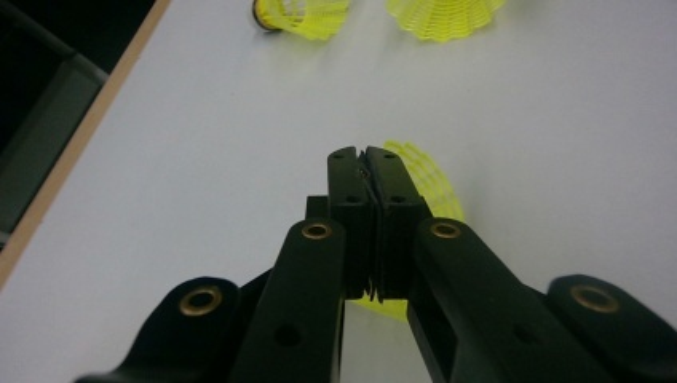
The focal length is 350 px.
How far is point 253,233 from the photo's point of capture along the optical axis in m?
0.197

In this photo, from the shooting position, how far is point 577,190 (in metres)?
0.135

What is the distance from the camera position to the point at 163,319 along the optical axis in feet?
0.186

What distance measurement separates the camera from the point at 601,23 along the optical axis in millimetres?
163

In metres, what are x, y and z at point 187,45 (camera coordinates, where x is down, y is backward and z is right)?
(-0.147, -0.347, -0.152)

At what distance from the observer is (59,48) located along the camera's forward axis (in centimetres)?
134.9

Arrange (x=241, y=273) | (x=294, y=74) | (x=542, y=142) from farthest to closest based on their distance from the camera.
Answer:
1. (x=294, y=74)
2. (x=241, y=273)
3. (x=542, y=142)

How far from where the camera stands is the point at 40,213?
35.4cm

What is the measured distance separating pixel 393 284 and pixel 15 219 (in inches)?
67.12

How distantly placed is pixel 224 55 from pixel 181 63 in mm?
60

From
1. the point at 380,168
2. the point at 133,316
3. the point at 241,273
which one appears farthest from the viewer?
the point at 133,316

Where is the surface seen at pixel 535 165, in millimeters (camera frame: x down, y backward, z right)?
(-11, -146, 84)

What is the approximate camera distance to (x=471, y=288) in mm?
61

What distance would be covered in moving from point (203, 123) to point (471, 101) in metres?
0.198

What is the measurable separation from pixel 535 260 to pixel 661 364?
0.086 metres

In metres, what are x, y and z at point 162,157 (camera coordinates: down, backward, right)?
(-0.028, -0.274, -0.140)

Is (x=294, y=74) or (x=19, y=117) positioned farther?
(x=19, y=117)

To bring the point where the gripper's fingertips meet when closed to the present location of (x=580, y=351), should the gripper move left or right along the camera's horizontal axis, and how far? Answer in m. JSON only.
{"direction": "right", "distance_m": 0.025}

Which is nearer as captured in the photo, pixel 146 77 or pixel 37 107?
pixel 146 77

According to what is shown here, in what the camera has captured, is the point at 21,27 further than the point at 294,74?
Yes

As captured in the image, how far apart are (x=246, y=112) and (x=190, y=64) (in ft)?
0.395

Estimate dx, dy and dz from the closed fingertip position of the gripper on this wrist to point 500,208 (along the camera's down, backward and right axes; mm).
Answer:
(5, -33, 58)

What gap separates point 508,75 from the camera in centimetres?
17.2

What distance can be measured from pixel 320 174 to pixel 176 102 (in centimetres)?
18.4

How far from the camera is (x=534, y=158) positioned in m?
0.148

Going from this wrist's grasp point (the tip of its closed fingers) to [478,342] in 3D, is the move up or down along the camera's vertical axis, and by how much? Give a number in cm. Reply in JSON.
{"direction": "down", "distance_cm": 2.1}

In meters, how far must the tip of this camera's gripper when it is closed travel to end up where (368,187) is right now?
0.014
